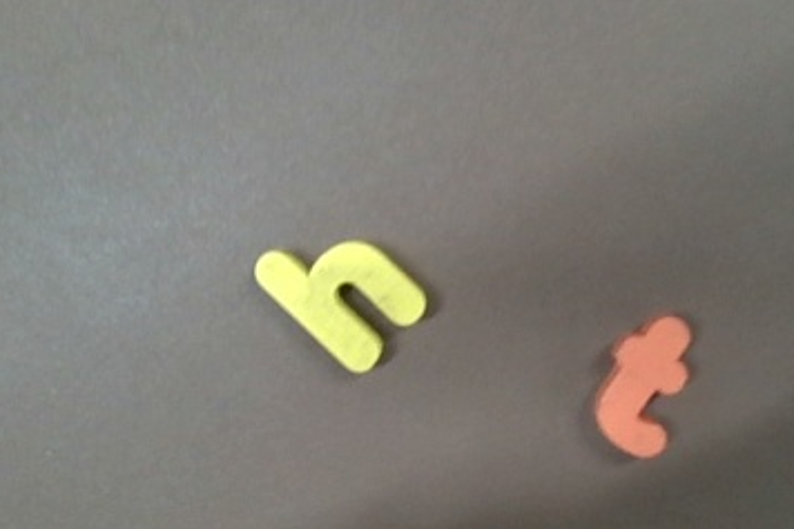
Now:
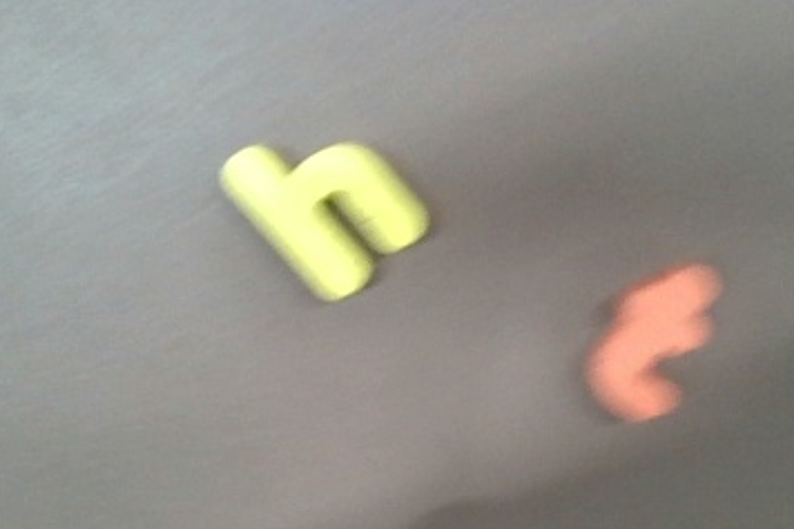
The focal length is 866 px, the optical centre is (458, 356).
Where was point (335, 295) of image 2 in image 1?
[357, 371]
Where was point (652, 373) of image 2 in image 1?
[647, 416]
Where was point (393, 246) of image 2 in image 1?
[400, 325]
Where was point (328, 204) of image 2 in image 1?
[342, 293]
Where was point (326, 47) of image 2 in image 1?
[332, 161]
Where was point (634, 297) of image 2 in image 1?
[624, 349]
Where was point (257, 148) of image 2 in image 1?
[278, 252]
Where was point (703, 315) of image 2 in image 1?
[689, 360]
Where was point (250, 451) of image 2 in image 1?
[294, 520]
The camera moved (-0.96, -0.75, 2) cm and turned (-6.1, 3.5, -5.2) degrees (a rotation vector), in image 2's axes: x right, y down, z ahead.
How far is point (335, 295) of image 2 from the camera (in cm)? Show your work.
In image 1: (357, 371)
Lens distortion: small
Corrected for the turn = (357, 371) rotated by (6.1, -3.5, 5.2) degrees = (306, 267)
Shift in x = 306 − 335 = -29 px
Pixels from centre = 306 − 458 = -152 px
Depth = (focal length × move right − pixels from centre × move ahead) / shift = (866 × (-0.96) − (-152) × 2) / (-29) = (-831.36 − (-304)) / (-29) = -527.36 / (-29) = 18.2 cm
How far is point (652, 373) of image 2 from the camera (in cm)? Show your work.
In image 1: (647, 416)
Lens distortion: small
Corrected for the turn = (647, 416) rotated by (6.1, -3.5, 5.2) degrees = (590, 338)
Shift in x = 590 − 652 = -62 px
Pixels from centre = 590 − 458 = 132 px
Depth = (focal length × move right − pixels from centre × move ahead) / shift = (866 × (-0.96) − 132 × 2) / (-62) = (-831.36 − 264) / (-62) = -1095.36 / (-62) = 17.7 cm
